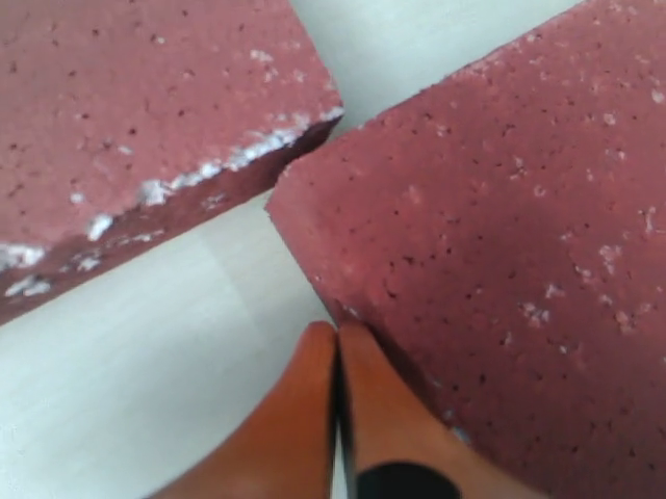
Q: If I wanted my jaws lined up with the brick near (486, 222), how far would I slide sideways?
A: 3.4 cm right
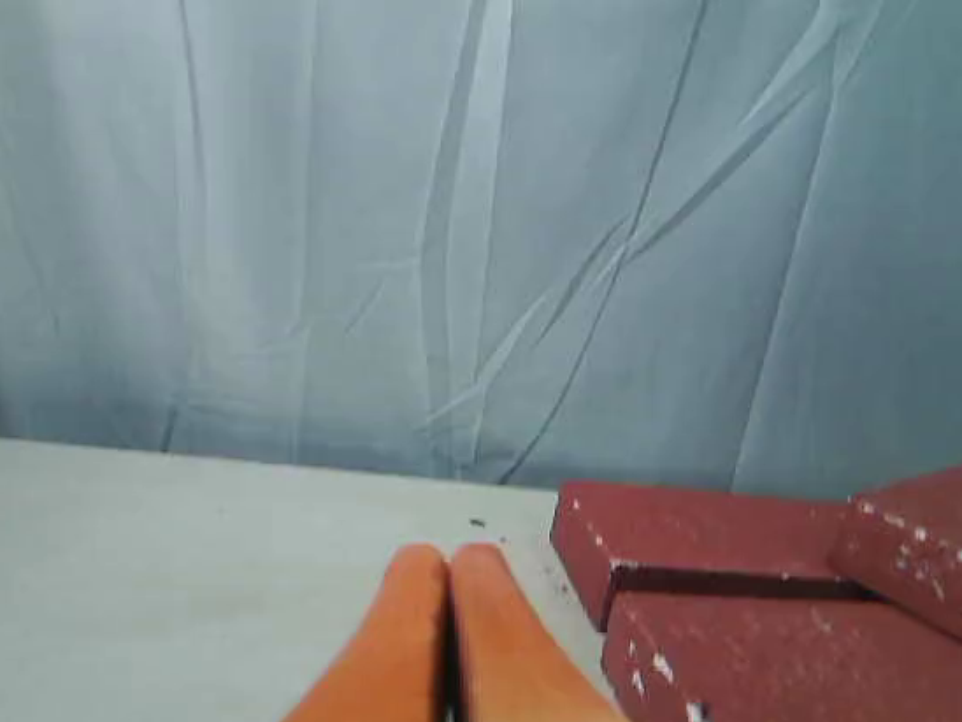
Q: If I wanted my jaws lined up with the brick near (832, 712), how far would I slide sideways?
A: 19.0 cm right
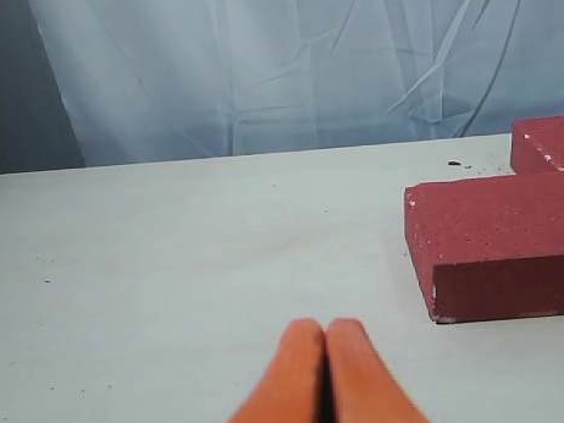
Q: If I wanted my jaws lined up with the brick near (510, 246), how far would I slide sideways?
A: 12.8 cm right
